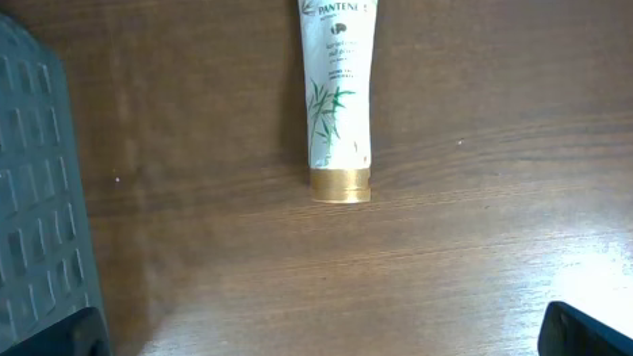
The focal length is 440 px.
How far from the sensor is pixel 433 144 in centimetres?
37.4

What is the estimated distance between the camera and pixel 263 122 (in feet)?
1.226

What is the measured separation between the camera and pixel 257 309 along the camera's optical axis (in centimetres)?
40.1

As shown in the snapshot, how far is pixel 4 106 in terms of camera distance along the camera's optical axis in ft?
0.900

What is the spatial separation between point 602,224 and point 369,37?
26.5cm

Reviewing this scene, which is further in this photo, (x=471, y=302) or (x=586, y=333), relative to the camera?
(x=471, y=302)

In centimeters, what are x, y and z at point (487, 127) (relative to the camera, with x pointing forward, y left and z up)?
(37.1, -14.6, 4.3)

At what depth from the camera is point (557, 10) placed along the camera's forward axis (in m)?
0.354

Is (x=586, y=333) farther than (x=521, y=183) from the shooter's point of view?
No

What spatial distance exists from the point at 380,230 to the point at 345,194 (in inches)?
2.91

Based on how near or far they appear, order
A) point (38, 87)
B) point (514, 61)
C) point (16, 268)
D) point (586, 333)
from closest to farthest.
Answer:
point (586, 333) < point (16, 268) < point (38, 87) < point (514, 61)

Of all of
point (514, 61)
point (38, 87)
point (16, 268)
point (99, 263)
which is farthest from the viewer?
point (99, 263)

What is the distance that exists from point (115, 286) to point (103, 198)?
0.081 meters

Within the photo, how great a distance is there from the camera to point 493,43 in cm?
36.0

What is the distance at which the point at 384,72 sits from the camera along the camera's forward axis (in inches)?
14.38

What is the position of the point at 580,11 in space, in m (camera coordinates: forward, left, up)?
(0.354, -0.219, 0.138)

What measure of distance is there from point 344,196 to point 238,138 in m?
0.108

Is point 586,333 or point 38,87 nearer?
point 586,333

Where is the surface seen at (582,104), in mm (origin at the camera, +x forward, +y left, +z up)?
(366, -227, 62)

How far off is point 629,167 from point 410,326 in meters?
0.239

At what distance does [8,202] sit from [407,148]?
0.288 metres

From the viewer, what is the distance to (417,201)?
0.382 meters

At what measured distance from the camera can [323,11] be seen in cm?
32.7
